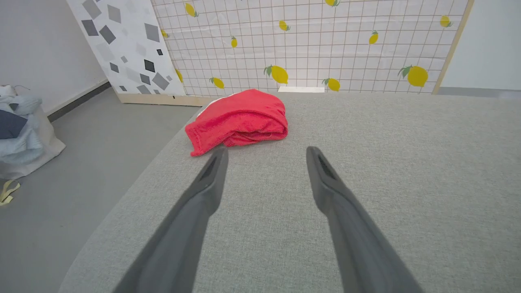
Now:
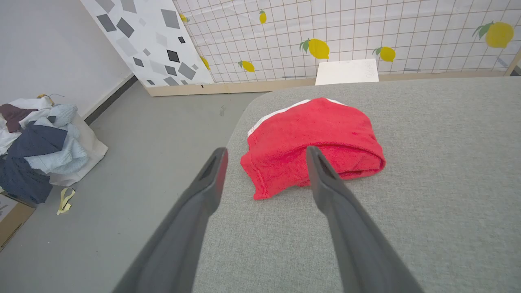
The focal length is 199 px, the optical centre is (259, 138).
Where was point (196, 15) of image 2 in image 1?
[176, 33]
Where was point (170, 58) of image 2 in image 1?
[146, 68]
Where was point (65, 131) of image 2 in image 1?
[25, 119]
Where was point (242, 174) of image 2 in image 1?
[186, 142]
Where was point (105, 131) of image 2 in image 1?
[65, 130]
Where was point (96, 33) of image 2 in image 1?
[77, 36]
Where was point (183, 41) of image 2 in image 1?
[161, 54]
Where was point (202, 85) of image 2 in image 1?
[173, 96]
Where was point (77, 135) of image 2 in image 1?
[36, 126]
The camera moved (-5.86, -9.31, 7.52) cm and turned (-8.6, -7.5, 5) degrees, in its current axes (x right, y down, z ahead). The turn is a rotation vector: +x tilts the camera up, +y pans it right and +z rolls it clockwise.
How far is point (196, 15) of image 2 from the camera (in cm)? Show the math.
In image 1: (176, 33)
Lens distortion: small
Corrected for the turn = (176, 33) rotated by (8.6, 7.5, -5) degrees = (189, 5)
Shift in y = 5 − 15 = -10 px
Pixels from centre = 5 − 138 = -133 px
Depth = (focal length × move down − pixels from centre × move ahead) / shift = (199 × (-9.31) − (-133) × 7.52) / (-10) = (-1852.69 − (-1000.16)) / (-10) = -852.53 / (-10) = 85.3 cm
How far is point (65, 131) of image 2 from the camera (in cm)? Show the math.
In image 1: (25, 119)
Lens distortion: too large to triangulate
Estimated depth ≈ 85.5 cm
